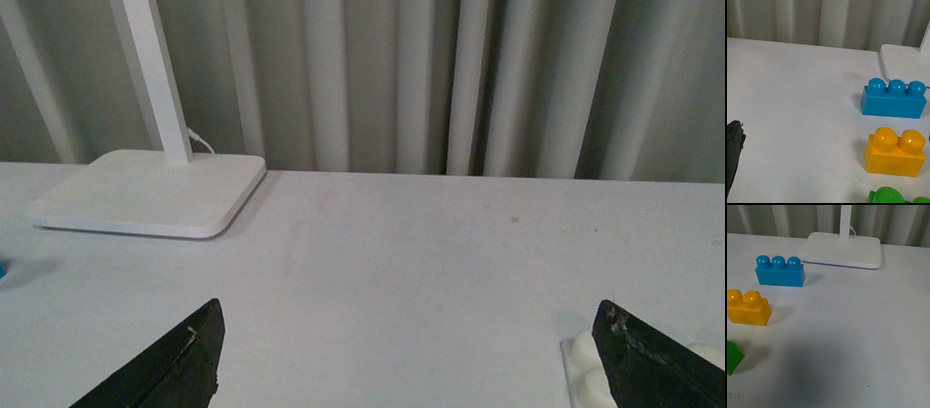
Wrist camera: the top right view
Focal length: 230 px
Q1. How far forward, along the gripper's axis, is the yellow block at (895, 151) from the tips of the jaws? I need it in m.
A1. 0.11 m in the pointing direction.

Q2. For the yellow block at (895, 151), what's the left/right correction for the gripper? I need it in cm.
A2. Probably 9 cm to the right.

